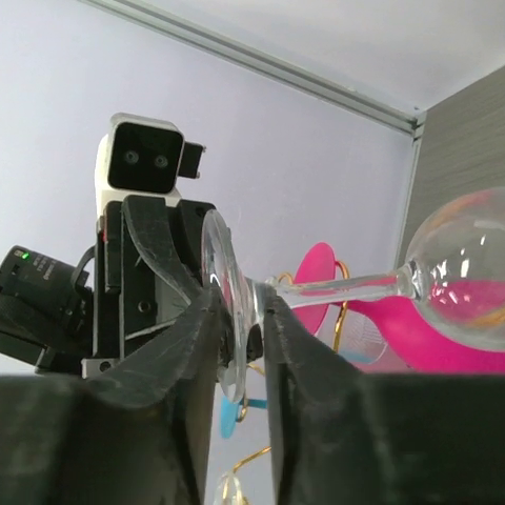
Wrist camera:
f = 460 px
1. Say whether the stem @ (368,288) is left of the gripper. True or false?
False
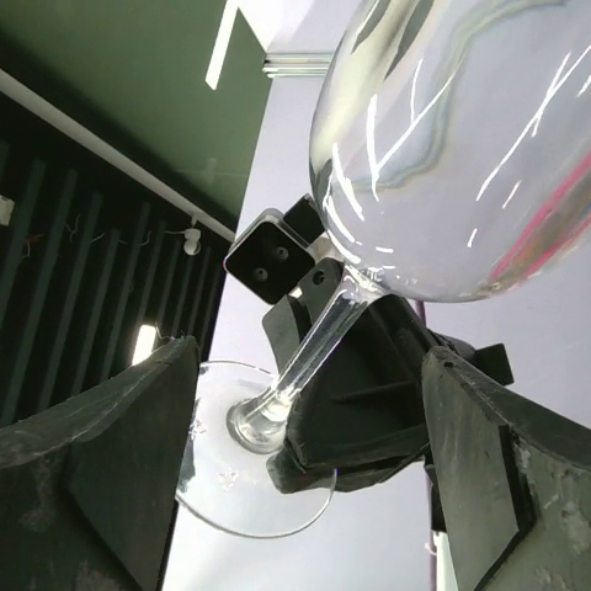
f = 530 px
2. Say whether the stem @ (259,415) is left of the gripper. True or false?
True
